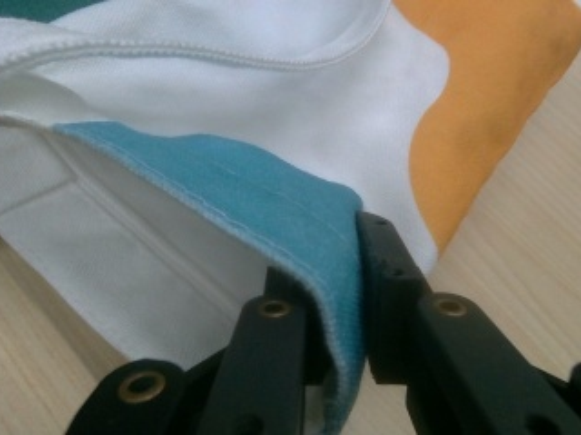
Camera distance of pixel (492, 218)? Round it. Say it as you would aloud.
nineteen centimetres
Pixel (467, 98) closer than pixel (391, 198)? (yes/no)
no
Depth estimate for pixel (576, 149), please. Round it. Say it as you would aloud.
twenty-three centimetres
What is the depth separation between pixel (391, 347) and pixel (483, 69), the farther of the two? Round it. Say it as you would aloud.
fourteen centimetres
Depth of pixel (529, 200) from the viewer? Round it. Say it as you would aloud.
twenty centimetres
